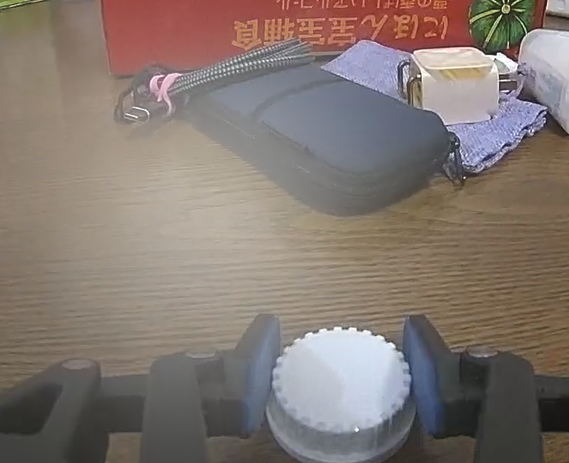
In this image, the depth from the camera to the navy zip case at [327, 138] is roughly 0.234 m.
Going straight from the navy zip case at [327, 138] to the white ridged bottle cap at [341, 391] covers 0.133 m.
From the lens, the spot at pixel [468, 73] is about 0.277 m away.
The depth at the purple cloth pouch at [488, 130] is 0.277 m.
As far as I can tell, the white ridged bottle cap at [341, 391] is 0.124 m from the camera.
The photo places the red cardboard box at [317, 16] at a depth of 0.361 m.
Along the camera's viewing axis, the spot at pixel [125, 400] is 0.098 m out.
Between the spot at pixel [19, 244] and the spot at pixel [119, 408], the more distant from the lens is the spot at pixel [19, 244].
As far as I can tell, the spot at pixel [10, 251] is 0.219 m from the camera.
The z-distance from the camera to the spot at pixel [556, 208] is 0.233 m.
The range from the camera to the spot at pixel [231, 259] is 0.213 m.
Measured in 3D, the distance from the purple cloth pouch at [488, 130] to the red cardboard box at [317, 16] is 0.151 m.
